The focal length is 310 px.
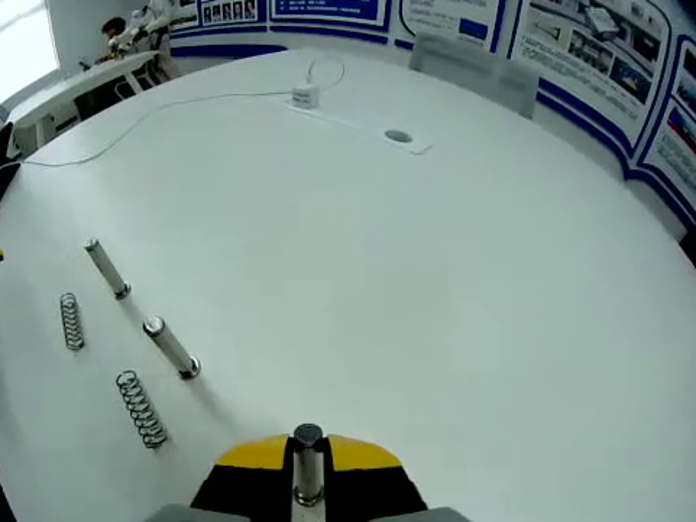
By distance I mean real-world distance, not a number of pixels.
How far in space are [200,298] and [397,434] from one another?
16.3cm

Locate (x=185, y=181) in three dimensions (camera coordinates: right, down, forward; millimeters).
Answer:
(-176, -93, 299)

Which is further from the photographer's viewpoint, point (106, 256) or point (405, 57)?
point (405, 57)

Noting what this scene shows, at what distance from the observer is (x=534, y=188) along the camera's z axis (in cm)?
39.4

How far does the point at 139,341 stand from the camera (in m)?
0.172

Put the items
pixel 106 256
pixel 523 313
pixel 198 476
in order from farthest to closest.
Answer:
pixel 523 313 → pixel 106 256 → pixel 198 476

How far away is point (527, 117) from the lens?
807 millimetres

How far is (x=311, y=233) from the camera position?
10.20 inches

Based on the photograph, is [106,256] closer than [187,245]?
Yes

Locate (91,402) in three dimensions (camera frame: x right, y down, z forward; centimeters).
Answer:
(-16.9, 9.1, 13.4)

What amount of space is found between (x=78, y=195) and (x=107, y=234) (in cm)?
13.2

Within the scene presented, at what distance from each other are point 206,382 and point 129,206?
22.8 centimetres

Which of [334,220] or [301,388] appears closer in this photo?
[301,388]

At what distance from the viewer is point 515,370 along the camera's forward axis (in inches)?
7.66

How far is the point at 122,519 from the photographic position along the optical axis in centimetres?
9.0

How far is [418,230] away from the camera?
0.919 ft

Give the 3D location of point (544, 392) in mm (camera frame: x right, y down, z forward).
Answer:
(155, 94, 184)

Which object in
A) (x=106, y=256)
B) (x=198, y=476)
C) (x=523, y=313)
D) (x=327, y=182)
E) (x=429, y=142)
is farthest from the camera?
(x=429, y=142)

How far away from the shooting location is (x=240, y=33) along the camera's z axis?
92.41 inches

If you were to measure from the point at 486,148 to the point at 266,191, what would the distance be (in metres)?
0.377

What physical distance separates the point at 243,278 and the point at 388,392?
0.132 metres

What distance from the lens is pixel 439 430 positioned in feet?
0.529

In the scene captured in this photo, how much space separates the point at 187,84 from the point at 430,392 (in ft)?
2.631
